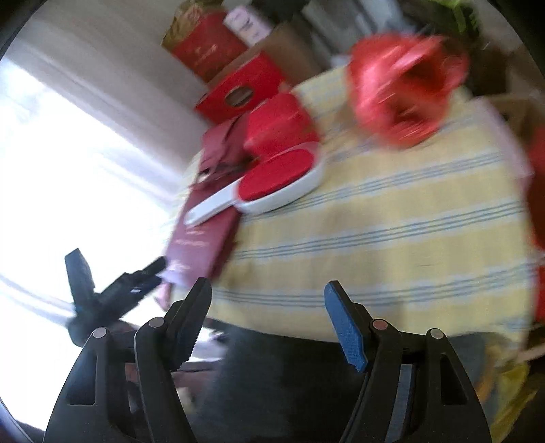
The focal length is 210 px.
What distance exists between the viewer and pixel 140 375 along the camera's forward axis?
4.8 centimetres

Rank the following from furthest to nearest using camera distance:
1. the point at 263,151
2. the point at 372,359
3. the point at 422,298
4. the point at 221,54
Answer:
the point at 221,54 > the point at 263,151 > the point at 422,298 > the point at 372,359

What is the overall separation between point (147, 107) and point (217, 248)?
1.820 feet

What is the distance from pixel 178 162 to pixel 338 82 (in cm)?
51.0

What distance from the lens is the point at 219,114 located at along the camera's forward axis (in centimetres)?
70.0

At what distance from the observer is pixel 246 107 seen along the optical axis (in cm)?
66.8

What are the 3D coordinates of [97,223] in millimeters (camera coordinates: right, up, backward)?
(-516, 6, -484)

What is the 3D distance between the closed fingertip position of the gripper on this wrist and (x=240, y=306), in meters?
0.089

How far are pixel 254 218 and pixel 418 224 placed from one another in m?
0.173

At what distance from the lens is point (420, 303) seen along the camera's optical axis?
103mm

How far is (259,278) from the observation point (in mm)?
202

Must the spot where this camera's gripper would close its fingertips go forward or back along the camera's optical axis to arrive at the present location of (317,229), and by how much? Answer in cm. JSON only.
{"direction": "forward", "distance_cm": 5.6}

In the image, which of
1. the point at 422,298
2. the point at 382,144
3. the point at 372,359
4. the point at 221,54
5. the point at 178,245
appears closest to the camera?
the point at 372,359

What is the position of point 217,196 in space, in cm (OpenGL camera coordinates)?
(-6.5, 3.9, -26.9)

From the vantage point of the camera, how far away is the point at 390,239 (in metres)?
0.137

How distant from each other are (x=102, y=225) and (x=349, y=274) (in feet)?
2.186

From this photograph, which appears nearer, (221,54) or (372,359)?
(372,359)

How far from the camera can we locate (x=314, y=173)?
191 millimetres

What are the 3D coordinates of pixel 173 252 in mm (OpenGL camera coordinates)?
(-147, -42, -304)

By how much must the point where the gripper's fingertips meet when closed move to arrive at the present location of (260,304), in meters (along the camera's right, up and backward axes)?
(-0.008, -0.038, -0.058)

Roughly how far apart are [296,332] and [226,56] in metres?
0.814

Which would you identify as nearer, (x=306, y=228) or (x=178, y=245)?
(x=306, y=228)

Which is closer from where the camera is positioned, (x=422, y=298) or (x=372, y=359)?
(x=372, y=359)

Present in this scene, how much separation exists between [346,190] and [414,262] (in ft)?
0.301

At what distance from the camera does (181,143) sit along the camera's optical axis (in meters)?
0.594

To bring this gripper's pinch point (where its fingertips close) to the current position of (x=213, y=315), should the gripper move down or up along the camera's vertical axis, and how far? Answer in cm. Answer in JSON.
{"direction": "down", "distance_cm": 6.8}

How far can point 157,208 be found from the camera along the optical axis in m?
0.616
